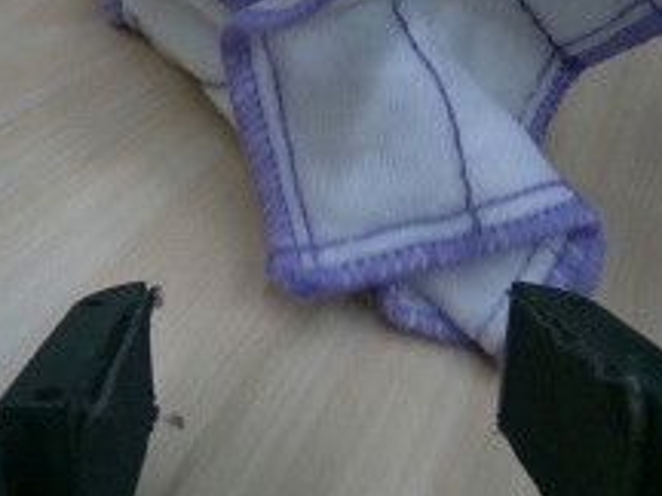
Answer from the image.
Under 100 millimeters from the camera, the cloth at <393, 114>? no
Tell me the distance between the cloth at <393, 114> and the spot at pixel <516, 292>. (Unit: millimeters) 67 millimeters
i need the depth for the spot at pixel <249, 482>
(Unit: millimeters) 120 millimeters
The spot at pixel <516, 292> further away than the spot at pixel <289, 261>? no
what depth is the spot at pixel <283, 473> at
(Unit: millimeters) 124 millimeters
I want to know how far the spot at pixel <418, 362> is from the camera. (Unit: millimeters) 152 millimeters
